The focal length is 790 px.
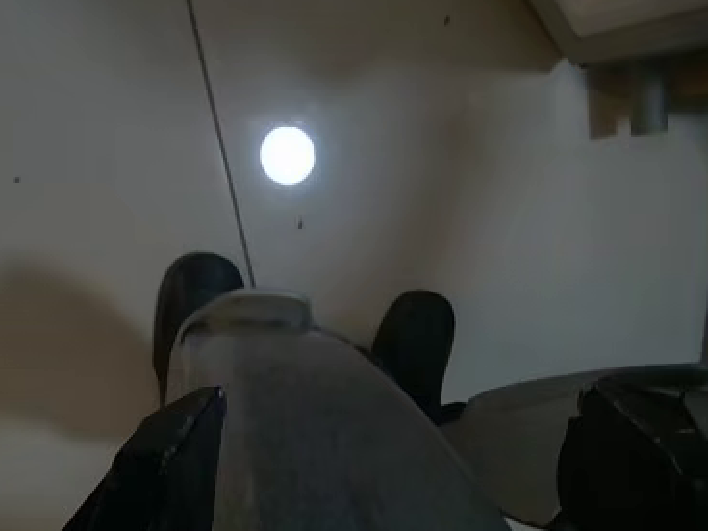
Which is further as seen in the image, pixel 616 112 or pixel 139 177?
pixel 616 112

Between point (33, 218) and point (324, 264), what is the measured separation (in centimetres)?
22.7

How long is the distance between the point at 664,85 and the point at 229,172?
1.216 ft

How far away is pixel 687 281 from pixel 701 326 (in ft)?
0.168

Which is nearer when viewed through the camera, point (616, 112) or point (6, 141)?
point (6, 141)

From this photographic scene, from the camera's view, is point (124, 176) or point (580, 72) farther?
point (580, 72)

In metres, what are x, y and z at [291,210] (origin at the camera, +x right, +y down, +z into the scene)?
(-0.051, -0.044, 0.646)

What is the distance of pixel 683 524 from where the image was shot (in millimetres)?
81

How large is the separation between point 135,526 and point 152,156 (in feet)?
1.820

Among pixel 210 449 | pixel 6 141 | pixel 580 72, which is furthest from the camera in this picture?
pixel 580 72

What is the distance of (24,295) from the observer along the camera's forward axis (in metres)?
0.585

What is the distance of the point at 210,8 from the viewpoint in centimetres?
60.9

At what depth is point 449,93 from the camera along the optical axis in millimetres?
677

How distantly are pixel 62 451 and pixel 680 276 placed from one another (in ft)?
1.968

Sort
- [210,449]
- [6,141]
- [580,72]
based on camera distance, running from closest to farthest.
[210,449]
[6,141]
[580,72]

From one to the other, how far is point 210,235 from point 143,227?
5.2 centimetres

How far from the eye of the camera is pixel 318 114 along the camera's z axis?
2.115ft

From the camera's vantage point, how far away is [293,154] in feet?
2.104

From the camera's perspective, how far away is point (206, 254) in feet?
2.043

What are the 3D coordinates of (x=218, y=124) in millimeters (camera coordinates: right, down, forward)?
(-105, -109, 620)

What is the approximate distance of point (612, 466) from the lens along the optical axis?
101 millimetres

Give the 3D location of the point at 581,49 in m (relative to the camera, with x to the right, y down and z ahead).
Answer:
(0.180, -0.170, 0.633)

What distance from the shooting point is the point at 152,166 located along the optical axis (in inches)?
23.89
